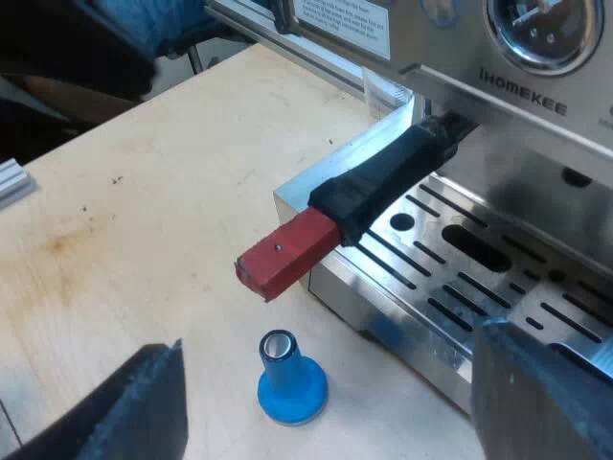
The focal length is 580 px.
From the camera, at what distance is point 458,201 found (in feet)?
1.50

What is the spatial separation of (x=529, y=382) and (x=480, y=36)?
17.5 cm

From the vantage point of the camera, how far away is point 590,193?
0.38 metres

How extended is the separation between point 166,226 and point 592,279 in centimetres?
37.0

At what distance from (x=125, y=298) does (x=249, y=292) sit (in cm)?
10.9

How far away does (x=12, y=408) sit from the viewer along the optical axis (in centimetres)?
45.2

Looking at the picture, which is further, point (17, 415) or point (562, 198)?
point (17, 415)

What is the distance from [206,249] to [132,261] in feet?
0.22

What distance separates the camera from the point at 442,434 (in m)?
0.40

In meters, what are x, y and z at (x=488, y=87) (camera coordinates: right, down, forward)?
(0.071, -0.063, 0.241)

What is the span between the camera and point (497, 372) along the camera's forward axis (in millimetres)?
102

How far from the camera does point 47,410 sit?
44.7 cm

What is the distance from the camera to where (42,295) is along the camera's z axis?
0.52 meters

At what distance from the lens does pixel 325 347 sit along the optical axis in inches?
17.86

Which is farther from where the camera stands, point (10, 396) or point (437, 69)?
point (10, 396)

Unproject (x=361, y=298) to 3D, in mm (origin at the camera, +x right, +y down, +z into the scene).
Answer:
(33, 41, 419)

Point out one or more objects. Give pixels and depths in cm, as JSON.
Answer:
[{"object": "slotted drip tray", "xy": [460, 278], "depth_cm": 41.2}, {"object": "blue tamper", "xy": [287, 380], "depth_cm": 39.1}, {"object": "pressure gauge", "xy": [546, 29], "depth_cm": 20.8}, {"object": "wooden table", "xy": [144, 220], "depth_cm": 57.0}]

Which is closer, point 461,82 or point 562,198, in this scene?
point 461,82
